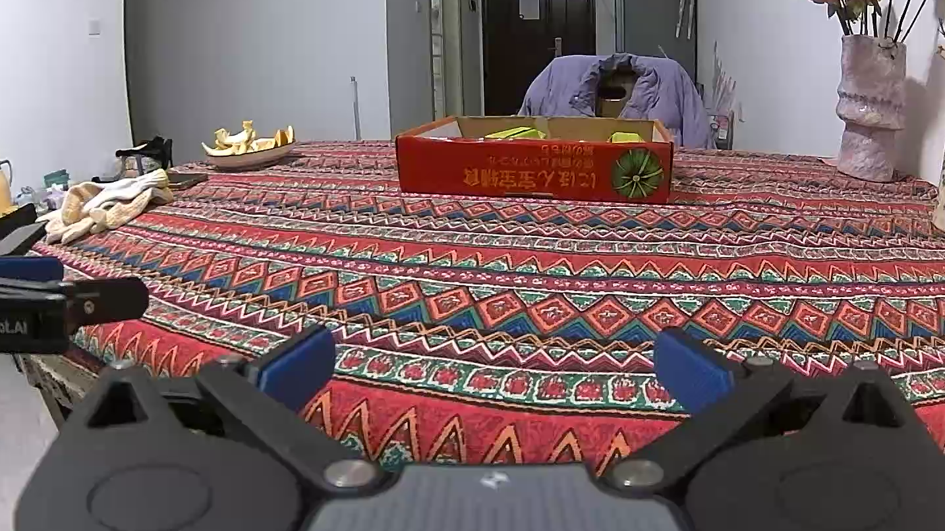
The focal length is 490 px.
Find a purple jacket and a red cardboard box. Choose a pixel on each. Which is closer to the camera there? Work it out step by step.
Purple jacket: at (665, 93), depth ≈ 138.7 cm
Red cardboard box: at (445, 156), depth ≈ 57.3 cm
Comparison: 57.3 < 138.7
Answer: red cardboard box
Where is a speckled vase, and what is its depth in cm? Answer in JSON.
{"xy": [870, 108], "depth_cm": 60.2}
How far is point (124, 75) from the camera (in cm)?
227.0
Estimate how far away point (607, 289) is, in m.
0.34
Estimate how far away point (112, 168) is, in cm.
212.2
